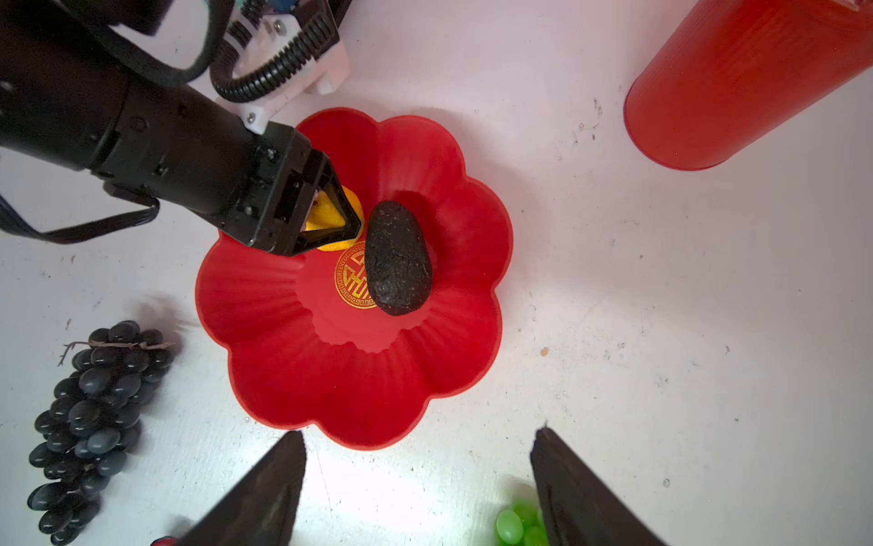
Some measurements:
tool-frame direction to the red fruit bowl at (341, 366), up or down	down
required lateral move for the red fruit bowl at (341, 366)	left
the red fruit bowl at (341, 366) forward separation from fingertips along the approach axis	5.6in
